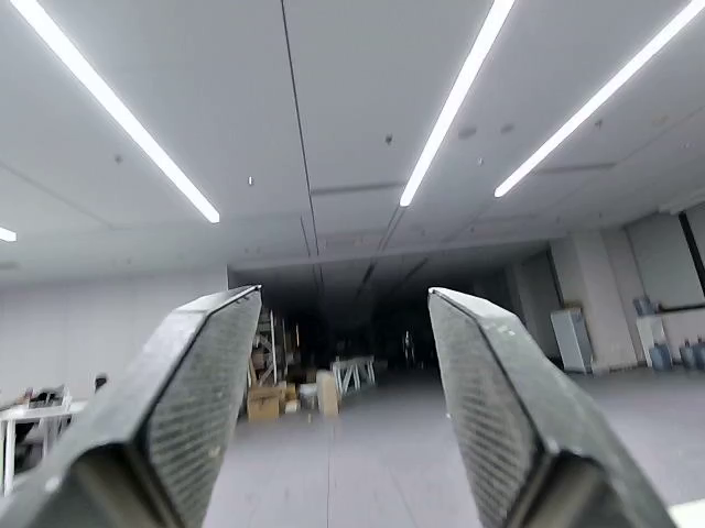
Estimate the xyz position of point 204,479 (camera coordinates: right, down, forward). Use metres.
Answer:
(-0.028, 0.038, 0.064)

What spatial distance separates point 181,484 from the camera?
0.058 meters

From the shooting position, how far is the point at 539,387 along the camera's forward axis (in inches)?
2.55

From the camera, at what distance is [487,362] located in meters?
0.070

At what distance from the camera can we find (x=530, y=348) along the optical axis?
6.8cm

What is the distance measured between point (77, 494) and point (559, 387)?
81 mm

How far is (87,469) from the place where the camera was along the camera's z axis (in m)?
0.046

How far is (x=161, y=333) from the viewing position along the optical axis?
6.6 centimetres

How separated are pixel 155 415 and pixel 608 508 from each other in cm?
7.3

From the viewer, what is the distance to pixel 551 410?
0.203 ft

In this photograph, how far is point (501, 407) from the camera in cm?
6.8

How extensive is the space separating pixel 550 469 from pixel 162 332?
7.6cm

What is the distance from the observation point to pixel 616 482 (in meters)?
0.052

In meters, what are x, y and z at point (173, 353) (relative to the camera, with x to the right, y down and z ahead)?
(-0.033, 0.013, 0.061)

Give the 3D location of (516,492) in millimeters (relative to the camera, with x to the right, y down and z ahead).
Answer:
(31, 40, 64)
